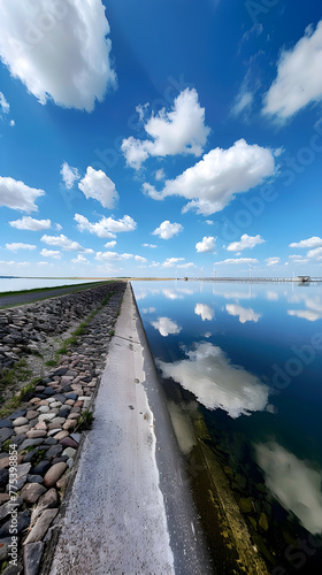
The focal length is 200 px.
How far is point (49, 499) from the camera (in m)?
2.664
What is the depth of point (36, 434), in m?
3.773
